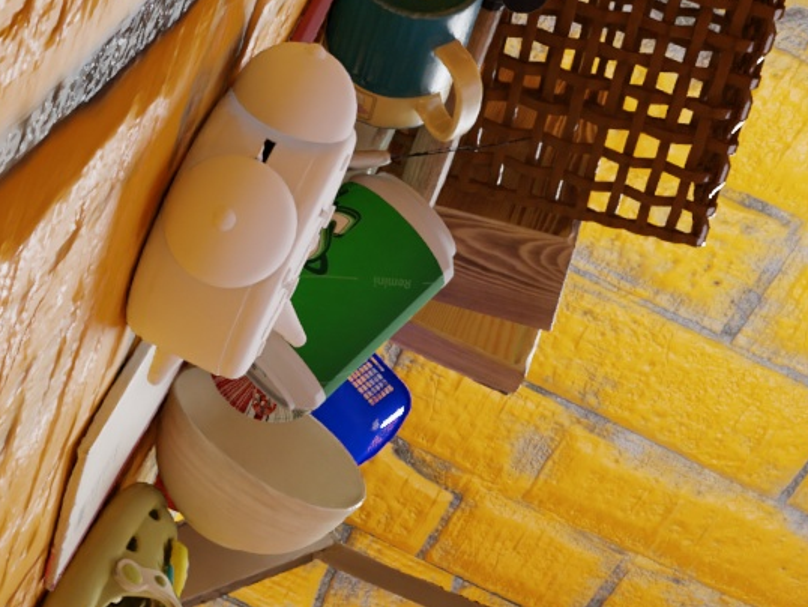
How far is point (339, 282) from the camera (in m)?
0.787
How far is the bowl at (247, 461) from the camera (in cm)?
92.3
